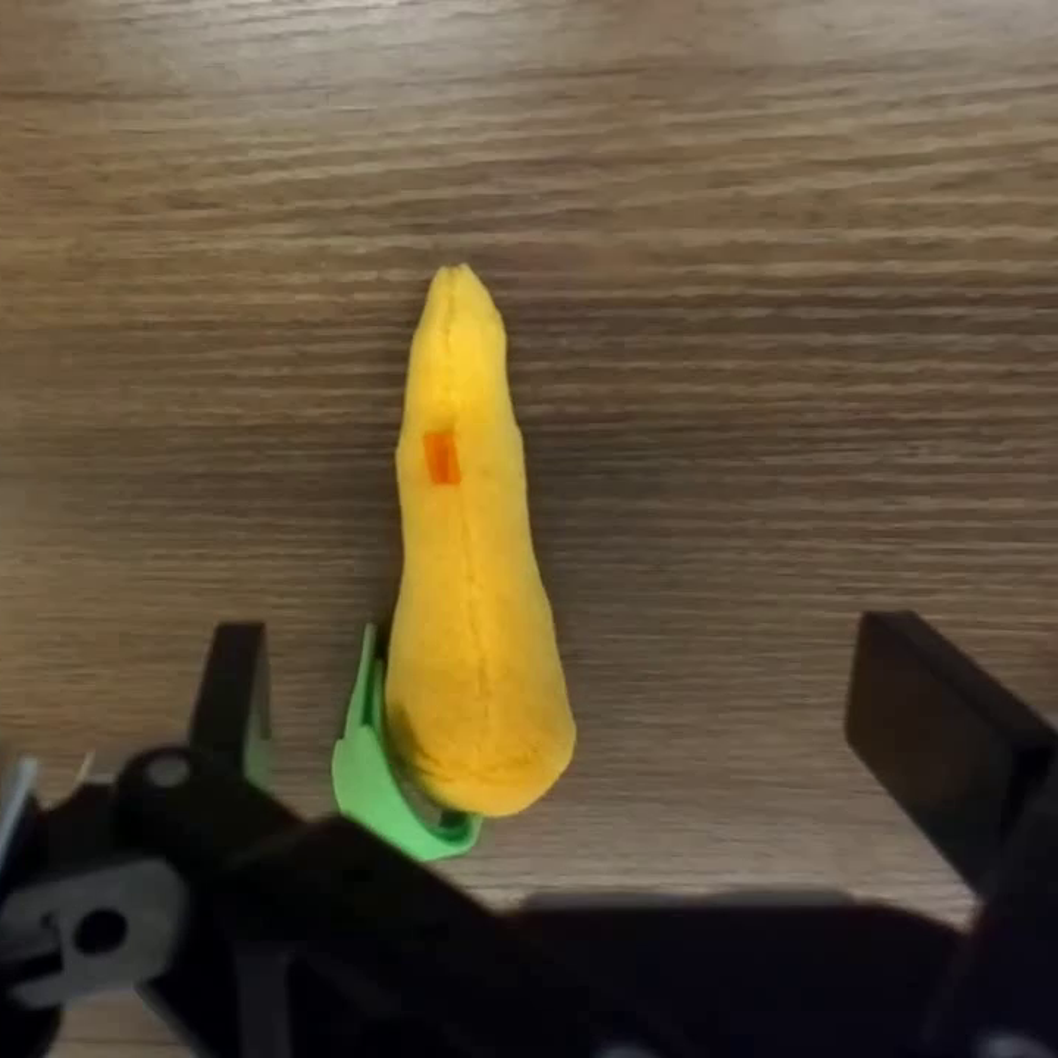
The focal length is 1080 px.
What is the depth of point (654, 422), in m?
0.246
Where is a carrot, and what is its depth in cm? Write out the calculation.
Position in the image: (475, 589)
Edge pixels: (414, 337), (498, 818)
Apparent span = √((498 - 414)² + (818 - 337)²) = 488 px
Physical span ≈ 9.2 cm
Distance = focal length × physical span / apparent span = 1080 × 9.2 / 488 = 20.4 cm
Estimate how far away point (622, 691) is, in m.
0.270
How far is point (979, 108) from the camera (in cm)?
21.6
